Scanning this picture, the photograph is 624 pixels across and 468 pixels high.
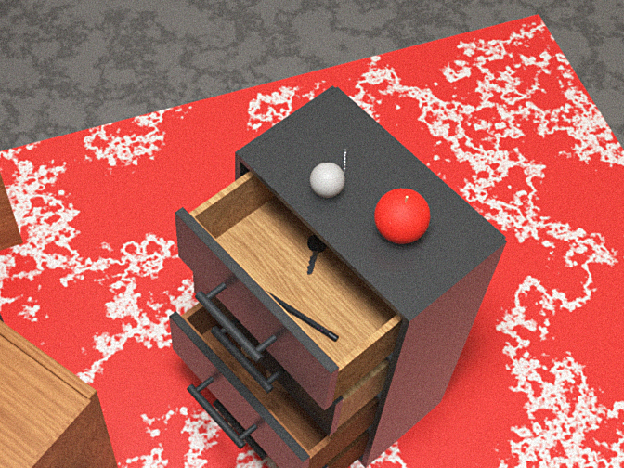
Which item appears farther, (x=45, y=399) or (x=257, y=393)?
(x=257, y=393)

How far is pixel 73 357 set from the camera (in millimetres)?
1630

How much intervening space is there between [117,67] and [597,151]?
1.471 meters

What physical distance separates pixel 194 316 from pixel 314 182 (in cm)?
33.0

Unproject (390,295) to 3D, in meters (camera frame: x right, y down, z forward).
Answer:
(0.085, 0.067, 1.184)

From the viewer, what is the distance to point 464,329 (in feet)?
4.566

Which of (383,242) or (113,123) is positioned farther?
(113,123)

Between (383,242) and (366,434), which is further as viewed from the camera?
(366,434)

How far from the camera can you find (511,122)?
1.910 meters

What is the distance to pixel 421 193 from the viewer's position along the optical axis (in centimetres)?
125.6

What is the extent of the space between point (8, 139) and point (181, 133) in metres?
1.067

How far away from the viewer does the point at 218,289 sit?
48.88 inches

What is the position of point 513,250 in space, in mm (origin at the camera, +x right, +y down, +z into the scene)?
(326, 26, 1774)

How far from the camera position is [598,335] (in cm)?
170.2

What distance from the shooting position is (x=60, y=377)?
51.07 inches

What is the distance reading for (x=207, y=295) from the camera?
1.236m

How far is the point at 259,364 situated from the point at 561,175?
669 mm
